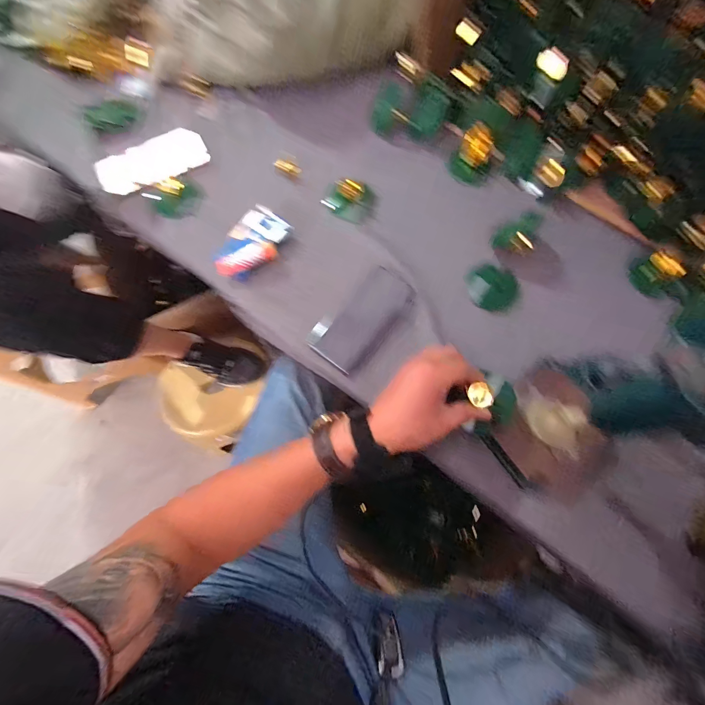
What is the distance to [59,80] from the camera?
28.03 inches

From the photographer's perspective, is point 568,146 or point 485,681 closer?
point 485,681

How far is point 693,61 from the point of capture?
0.455 metres

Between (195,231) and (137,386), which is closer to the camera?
(195,231)

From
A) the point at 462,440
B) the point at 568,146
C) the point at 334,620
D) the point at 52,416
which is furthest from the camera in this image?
the point at 52,416

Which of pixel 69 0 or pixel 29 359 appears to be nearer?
pixel 69 0

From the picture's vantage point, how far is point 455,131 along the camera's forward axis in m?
0.572

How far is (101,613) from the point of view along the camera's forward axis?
24.3cm

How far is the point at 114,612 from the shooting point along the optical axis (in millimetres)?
246

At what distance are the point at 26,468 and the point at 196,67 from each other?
4.463 feet

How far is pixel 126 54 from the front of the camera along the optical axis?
0.636m

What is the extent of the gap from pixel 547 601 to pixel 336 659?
33.9 cm

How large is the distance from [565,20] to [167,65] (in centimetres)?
68.5

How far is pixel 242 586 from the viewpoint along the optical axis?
466 mm

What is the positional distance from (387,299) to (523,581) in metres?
0.525

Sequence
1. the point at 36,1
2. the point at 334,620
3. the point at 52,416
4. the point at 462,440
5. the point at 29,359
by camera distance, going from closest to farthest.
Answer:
the point at 462,440
the point at 334,620
the point at 36,1
the point at 29,359
the point at 52,416

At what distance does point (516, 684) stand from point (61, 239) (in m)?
1.193

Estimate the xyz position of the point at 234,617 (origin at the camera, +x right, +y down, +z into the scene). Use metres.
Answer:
(-0.155, 0.352, 0.452)

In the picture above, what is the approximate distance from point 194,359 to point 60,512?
36.27 inches

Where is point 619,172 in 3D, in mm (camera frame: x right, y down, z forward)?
(409, -276, 505)

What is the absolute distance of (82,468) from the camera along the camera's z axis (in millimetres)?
1184

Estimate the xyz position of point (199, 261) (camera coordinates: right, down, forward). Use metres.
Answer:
(-0.253, -0.152, 0.575)

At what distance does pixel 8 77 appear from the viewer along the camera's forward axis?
70.1 cm
